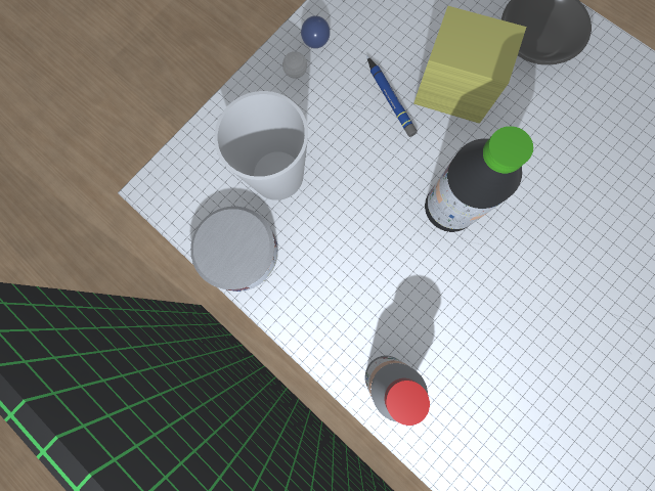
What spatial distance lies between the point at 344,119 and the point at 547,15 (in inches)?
10.13

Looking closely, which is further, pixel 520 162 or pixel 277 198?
pixel 277 198

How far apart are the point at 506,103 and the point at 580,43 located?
9.9 cm

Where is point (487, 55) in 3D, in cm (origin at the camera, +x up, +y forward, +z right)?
(17.5, 39.5, 14.7)

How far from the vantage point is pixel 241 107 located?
0.377 meters

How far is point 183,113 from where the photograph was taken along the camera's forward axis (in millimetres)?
1176

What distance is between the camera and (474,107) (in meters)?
0.444

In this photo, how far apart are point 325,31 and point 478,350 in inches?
14.77

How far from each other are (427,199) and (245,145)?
0.195 meters

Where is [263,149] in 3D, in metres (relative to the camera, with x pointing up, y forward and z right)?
(0.103, 0.453, -0.070)

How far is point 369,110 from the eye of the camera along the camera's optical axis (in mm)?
474

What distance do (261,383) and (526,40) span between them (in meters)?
0.756

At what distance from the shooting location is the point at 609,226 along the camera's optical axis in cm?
44.5

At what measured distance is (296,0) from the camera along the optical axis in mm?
1229

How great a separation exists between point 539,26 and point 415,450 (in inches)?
18.77

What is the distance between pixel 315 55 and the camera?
0.488 m

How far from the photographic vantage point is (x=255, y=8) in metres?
1.228

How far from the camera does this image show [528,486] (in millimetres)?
404

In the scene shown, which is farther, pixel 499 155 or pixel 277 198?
pixel 277 198

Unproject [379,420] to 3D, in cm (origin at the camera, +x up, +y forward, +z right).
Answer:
(-17.3, 41.7, 5.0)
